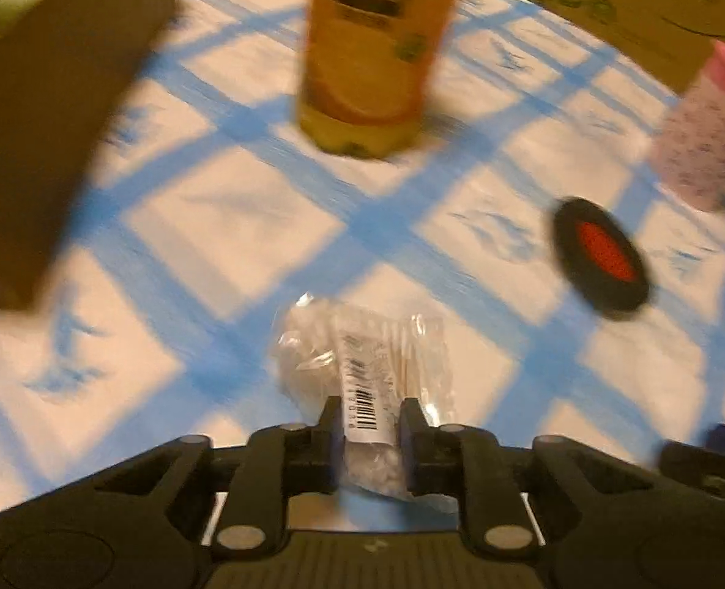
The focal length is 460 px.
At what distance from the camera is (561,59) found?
0.42 m

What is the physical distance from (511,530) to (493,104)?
34.7 cm

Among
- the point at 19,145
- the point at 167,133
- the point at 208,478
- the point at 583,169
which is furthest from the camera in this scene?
the point at 583,169

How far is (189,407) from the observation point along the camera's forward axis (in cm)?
18.2

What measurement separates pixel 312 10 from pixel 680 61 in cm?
51.6

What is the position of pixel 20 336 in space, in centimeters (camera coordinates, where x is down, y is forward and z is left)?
(2.1, 17.9, 17.0)

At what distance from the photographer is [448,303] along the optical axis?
0.760 ft

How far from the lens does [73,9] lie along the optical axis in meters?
0.17

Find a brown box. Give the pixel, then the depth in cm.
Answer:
(40, 111), 16.7 cm

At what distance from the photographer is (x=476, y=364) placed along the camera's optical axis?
21.6 centimetres

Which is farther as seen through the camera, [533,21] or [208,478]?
[533,21]

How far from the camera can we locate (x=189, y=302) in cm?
20.7

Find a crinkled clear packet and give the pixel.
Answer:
[364, 355]

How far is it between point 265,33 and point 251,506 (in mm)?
390

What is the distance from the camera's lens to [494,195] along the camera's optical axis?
0.916ft

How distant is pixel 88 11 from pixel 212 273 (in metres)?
0.17

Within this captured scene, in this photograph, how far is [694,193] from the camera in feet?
1.05

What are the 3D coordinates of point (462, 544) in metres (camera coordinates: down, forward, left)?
(0.037, 0.060, -0.015)

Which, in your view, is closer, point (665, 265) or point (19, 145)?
point (19, 145)
